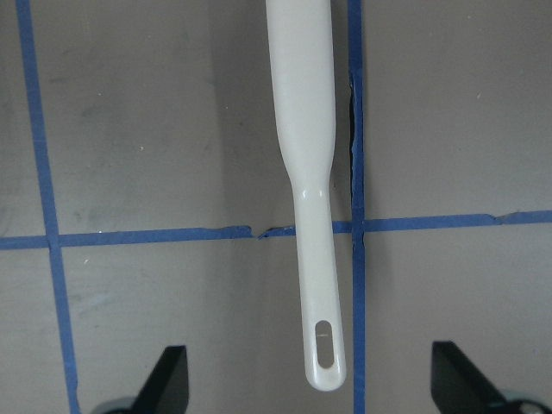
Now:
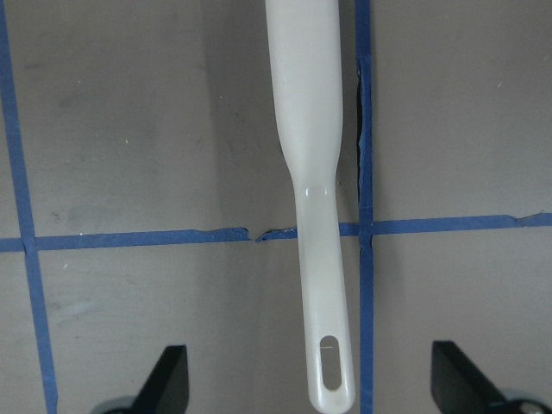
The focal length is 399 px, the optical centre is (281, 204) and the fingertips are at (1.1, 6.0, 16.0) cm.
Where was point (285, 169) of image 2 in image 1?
[284, 172]
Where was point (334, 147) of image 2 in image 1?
[328, 153]
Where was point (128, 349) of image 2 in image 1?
[142, 337]
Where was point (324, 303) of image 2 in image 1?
[319, 292]
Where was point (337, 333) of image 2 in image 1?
[330, 318]
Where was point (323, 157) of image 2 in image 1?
[318, 162]
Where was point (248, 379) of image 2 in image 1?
[251, 364]
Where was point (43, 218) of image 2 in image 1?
[66, 217]
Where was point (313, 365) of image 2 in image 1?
[309, 346]
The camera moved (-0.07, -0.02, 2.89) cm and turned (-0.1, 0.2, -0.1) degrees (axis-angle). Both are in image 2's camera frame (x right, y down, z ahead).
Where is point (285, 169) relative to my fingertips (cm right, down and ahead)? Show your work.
Same point in image 1: (284, 172)
Lens distortion: small
Without the rotation = (284, 172) rotated by (0.1, -0.2, 0.1) degrees = (283, 171)
Disparity in x = 283 - 285 = -2 px, too small to triangulate
Depth ≈ 27.6 cm
Right of the camera = (x - centre x) × depth / focal length = (285 - 281) × 27.6 / 399 = 0.3 cm
Down from the camera = (y - centre y) × depth / focal length = (169 - 204) × 27.6 / 399 = -2.4 cm
From the fingertips = (right, down, depth) - fingertips = (0.3, -2.4, 27.6) - (1.1, 6.0, 16.0) = (-0.8, -8.4, 11.6) cm
Between the fingers? no
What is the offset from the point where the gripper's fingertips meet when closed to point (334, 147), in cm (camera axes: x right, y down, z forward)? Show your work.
Same point in image 1: (328, 153)
Lens distortion: small
Without the rotation = (328, 153) rotated by (0.1, -0.2, 0.1) degrees = (327, 152)
Disparity in x = 327 - 334 = -7 px, too small to triangulate
Depth ≈ 22.2 cm
Right of the camera = (x - centre x) × depth / focal length = (334 - 281) × 22.2 / 399 = 2.9 cm
Down from the camera = (y - centre y) × depth / focal length = (147 - 204) × 22.2 / 399 = -3.2 cm
From the fingertips = (right, down, depth) - fingertips = (2.9, -3.2, 22.2) - (1.1, 6.0, 16.0) = (1.8, -9.2, 6.2) cm
Between the fingers? no
